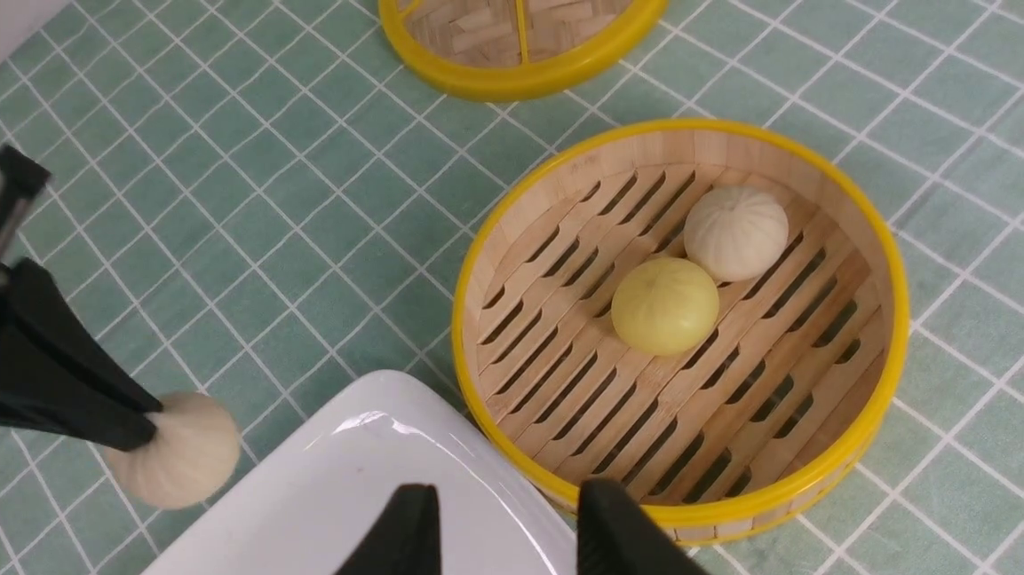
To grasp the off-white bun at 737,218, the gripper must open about 0.051 meters.
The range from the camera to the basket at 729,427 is 0.410 meters.
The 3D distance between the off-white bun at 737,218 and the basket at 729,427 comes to 0.107 meters.
